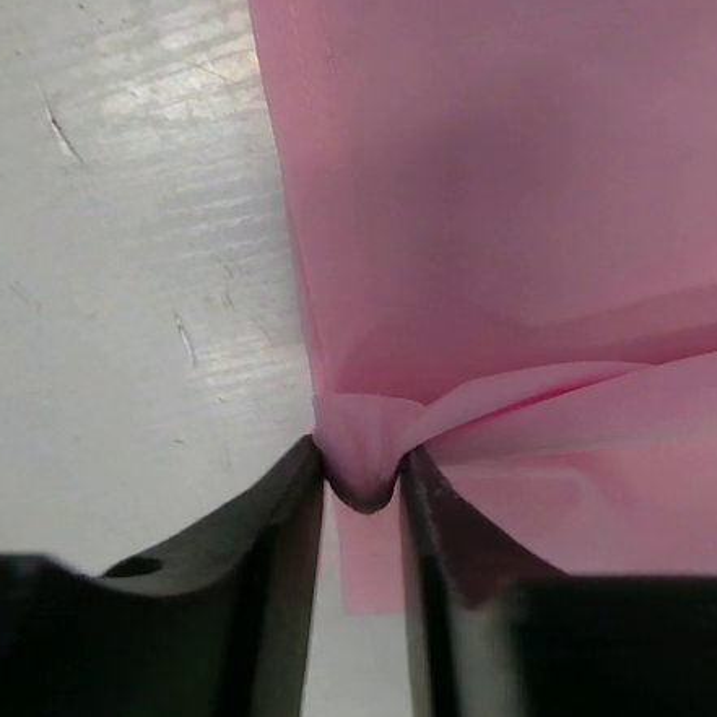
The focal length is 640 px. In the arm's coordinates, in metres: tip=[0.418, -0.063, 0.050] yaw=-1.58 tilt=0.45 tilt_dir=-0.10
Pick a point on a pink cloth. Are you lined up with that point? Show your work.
Pink cloth: at (602, 213)
Where the gripper would land: (362, 452)
Error right in the picture ~ 0.061 m
Error up in the picture ~ 0.050 m
Picture right, in the arm's axes = (cos(yaw), sin(yaw)) = (cos(-1.58), sin(-1.58)) = (-0.009, -1.000)
Picture up, in the arm's axes = (-sin(yaw), cos(yaw)) = (1.000, -0.009)
Move = error right * picture right + error up * picture up = 0.061 * (-0.009, -1.000) + 0.050 * (1.000, -0.009) = (0.049, -0.061) m
New position = tip + move = (0.418, -0.063) + (0.049, -0.061) = (0.467, -0.124) m
Length of the move = sqrt(0.049**2 + (-0.061)**2) = 0.078 m
Lined up (within 0.02 m)? 0.078 >= 0.02, so no
